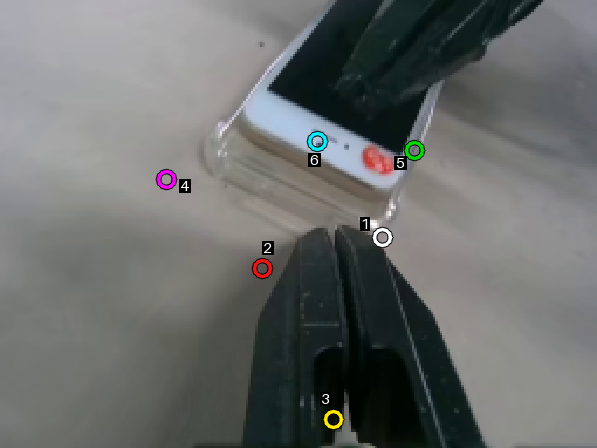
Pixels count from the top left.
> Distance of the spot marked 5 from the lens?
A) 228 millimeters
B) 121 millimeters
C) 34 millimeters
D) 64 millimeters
B
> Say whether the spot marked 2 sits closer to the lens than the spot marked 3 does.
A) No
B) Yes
A
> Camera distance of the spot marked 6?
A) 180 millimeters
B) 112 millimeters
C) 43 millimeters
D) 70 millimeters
B
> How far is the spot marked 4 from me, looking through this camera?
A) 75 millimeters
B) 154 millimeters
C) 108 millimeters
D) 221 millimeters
C
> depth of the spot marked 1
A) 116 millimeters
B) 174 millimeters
A
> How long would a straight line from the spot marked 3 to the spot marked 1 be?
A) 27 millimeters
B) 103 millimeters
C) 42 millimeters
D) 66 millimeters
D
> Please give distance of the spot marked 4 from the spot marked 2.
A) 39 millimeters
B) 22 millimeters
A
